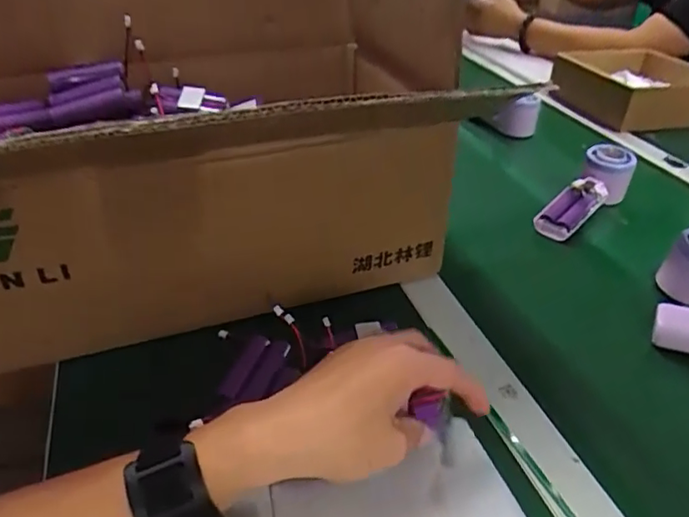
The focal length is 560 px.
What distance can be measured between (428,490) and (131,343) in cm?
26.5

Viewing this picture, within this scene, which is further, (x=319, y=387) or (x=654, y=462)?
(x=654, y=462)

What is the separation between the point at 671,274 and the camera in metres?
0.548

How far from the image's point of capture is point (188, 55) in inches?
22.04

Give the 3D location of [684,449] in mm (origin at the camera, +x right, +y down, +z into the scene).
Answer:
(332, 186, 551)

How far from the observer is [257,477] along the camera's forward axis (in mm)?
280

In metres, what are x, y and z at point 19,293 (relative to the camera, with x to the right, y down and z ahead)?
(-0.223, 0.024, 0.388)

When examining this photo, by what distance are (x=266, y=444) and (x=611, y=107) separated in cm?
108.5

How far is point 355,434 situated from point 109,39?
1.495 feet

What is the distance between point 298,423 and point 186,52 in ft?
1.346

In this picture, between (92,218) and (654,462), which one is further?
(654,462)

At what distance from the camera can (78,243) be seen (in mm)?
385

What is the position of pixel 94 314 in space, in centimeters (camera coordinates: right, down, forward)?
(-19.1, 4.3, 43.2)

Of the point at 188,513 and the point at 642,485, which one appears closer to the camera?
the point at 188,513

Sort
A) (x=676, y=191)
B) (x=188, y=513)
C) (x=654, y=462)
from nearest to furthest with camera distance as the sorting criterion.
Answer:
(x=188, y=513)
(x=654, y=462)
(x=676, y=191)

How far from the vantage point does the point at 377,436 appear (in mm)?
297

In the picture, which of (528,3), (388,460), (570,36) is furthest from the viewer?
(528,3)

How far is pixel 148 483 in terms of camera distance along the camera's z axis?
271mm

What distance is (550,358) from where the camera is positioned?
2.009 ft

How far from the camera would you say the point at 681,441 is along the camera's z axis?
1.814 feet

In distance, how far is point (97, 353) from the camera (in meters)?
0.451

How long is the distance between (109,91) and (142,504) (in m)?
0.365

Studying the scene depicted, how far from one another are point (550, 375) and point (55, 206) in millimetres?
507
